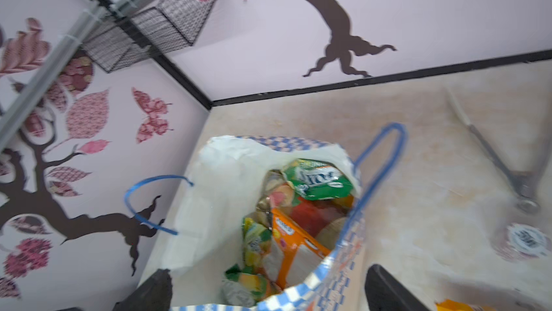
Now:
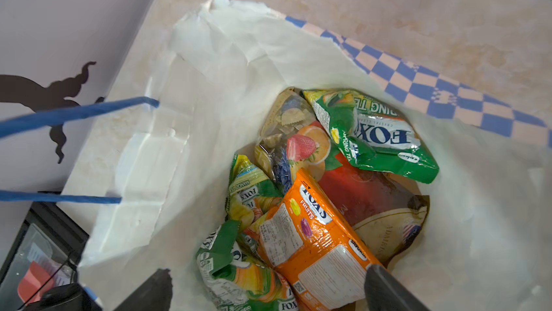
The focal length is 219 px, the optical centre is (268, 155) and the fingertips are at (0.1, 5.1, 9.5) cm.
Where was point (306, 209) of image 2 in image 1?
[280, 230]
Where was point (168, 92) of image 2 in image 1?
[198, 180]
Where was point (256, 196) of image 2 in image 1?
[260, 242]
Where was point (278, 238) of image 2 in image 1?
[274, 263]
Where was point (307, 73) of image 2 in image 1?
[273, 158]
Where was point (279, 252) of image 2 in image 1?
[275, 272]
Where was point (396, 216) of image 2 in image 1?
[340, 222]
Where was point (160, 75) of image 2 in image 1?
[193, 173]
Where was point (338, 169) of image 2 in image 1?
[300, 204]
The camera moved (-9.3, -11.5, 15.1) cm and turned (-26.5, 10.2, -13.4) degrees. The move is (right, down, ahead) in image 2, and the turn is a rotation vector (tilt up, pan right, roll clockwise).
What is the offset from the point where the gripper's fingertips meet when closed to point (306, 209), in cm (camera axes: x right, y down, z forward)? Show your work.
Same point in image 1: (280, 230)
Lens distortion: small
Without the rotation = (280, 230) rotated by (26.5, -10.2, 13.4) degrees = (235, 123)
Disparity in y = 123 - 209 = -86 px
Pixels from centre = 123 - 155 = -32 px
Depth = (focal length · move down - pixels from centre · move ahead) / disparity = (219 · (-11.5) - (-32) · 15.1) / (-86) = (-2518.5 - (-483.2)) / (-86) = -2035.3 / (-86) = 23.7 cm
Right of the camera ≈ 4.0 cm
Down from the camera ≈ 5.4 cm
From the fingertips = (right, down, depth) - fingertips = (4.0, 5.4, 23.7) - (0.1, 5.1, 9.5) = (3.9, 0.3, 14.2) cm
If I closed now, would that point be between the fingertips? no
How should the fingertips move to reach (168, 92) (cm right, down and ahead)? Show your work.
Same point in image 1: (198, 180)
Lens distortion: small, but non-square pixels can throw off triangulation
Depth by eye ≈ 16.6 cm
Right of the camera ≈ -7.6 cm
Down from the camera ≈ -4.4 cm
From the fingertips = (right, down, depth) - fingertips = (-7.6, -4.4, 16.6) - (0.1, 5.1, 9.5) = (-7.7, -9.5, 7.1) cm
If I closed now, would that point be between the fingertips? no
